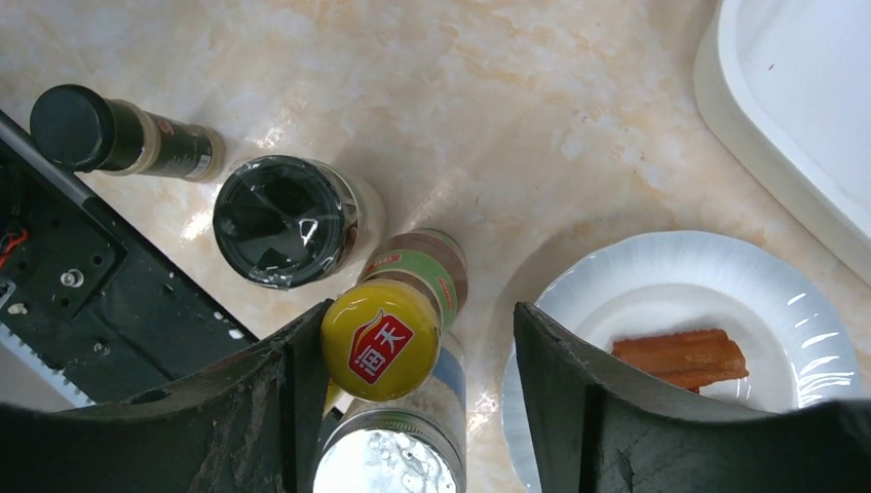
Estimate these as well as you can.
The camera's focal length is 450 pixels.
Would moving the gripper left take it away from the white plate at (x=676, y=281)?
Yes
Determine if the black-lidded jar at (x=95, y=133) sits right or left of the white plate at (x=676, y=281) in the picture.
left
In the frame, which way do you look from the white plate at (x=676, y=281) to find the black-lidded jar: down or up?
up
